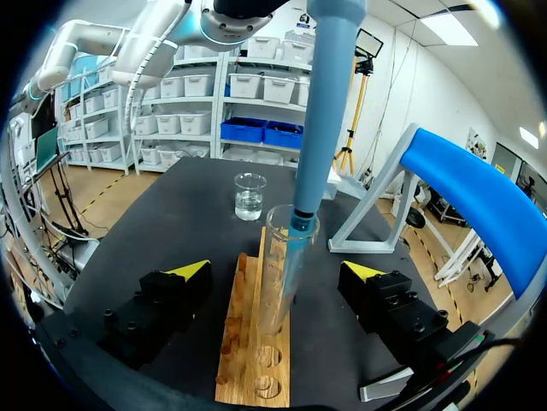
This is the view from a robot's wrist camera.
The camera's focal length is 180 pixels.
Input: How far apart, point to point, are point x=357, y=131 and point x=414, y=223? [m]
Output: 1.43
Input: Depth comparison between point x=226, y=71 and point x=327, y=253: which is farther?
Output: point x=226, y=71
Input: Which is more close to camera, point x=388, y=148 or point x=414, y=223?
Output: point x=414, y=223
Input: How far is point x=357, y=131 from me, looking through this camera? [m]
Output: 2.12
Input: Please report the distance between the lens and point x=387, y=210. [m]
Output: 2.09
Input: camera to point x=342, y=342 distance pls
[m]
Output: 0.18
